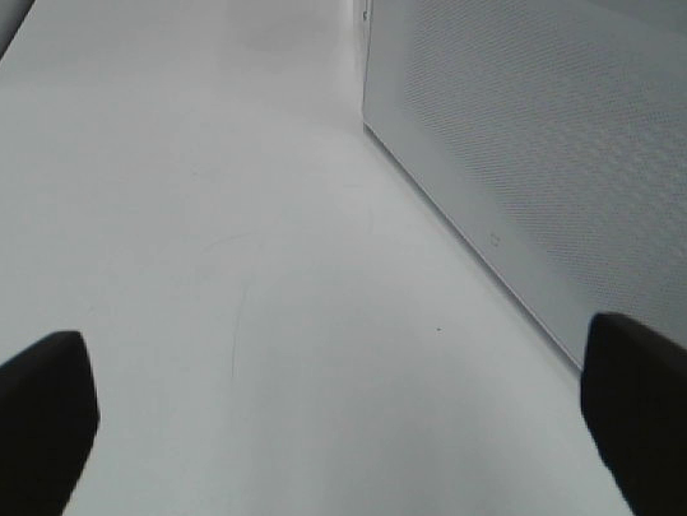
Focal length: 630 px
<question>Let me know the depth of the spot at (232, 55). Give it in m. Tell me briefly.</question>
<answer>Looking through the camera, the spot at (232, 55) is about 0.606 m away.</answer>
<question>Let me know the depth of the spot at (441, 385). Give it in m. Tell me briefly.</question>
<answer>Looking through the camera, the spot at (441, 385) is about 0.397 m away.</answer>
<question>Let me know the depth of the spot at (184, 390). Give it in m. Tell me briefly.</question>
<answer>Looking through the camera, the spot at (184, 390) is about 0.387 m away.</answer>
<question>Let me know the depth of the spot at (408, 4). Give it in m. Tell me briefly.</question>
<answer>Looking through the camera, the spot at (408, 4) is about 0.418 m away.</answer>
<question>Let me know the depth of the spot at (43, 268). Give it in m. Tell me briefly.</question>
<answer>Looking through the camera, the spot at (43, 268) is about 0.439 m away.</answer>
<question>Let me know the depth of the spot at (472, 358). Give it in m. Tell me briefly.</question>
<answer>Looking through the camera, the spot at (472, 358) is about 0.410 m away.</answer>
